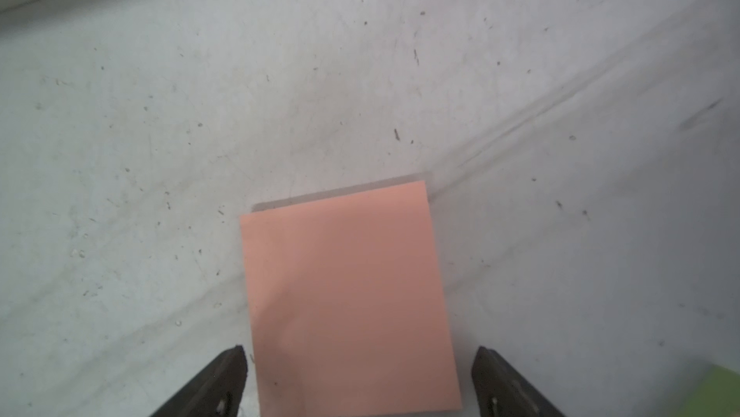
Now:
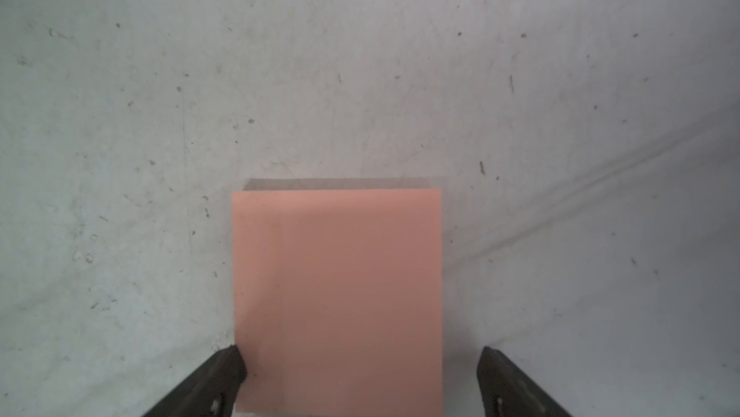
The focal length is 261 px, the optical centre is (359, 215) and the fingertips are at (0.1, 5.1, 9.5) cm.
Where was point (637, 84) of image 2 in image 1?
[537, 36]
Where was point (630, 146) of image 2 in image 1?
[539, 93]
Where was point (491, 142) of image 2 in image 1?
[403, 111]
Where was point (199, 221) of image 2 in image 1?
[162, 213]
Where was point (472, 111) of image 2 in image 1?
[383, 86]
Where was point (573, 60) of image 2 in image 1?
[471, 26]
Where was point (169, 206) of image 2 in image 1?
[140, 204]
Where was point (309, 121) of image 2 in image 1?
[245, 117]
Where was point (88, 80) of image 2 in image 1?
[82, 112]
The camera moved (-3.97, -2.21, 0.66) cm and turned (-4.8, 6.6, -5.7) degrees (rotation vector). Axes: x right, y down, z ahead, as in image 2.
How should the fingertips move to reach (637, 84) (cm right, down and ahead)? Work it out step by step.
Match in image 1: (537, 36)
Lens distortion: small
Corrected for the turn = (537, 36) rotated by (4.8, -6.6, 5.7) degrees = (522, 34)
Shift in x = 522 - 637 = -115 px
Pixels from centre = 522 - 359 = 163 px
Depth = (focal length · move right - pixels from centre · move ahead) / shift = (261 · (-3.97) - 163 · 0.66) / (-115) = (-1036.17 - 107.58) / (-115) = -1143.75 / (-115) = 9.9 cm
Right of the camera ≈ 10.6 cm
Down from the camera ≈ -4.7 cm
Offset = (right, down, depth) - fingertips = (10.6, -4.7, 9.9) - (0.1, 5.1, 9.5) = (10.5, -9.8, 0.4) cm
Between the fingers? no
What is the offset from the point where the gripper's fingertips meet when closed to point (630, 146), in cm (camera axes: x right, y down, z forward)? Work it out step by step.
Match in image 1: (539, 93)
Lens distortion: small
Corrected for the turn = (539, 93) rotated by (4.8, -6.6, 5.7) degrees = (515, 92)
Shift in x = 515 - 630 = -115 px
Pixels from centre = 515 - 359 = 156 px
Depth = (focal length · move right - pixels from centre · move ahead) / shift = (261 · (-3.97) - 156 · 0.66) / (-115) = (-1036.17 - 102.96) / (-115) = -1139.13 / (-115) = 9.9 cm
Right of the camera ≈ 10.3 cm
Down from the camera ≈ -2.4 cm
Offset = (right, down, depth) - fingertips = (10.3, -2.4, 9.9) - (0.1, 5.1, 9.5) = (10.2, -7.5, 0.4) cm
Between the fingers? no
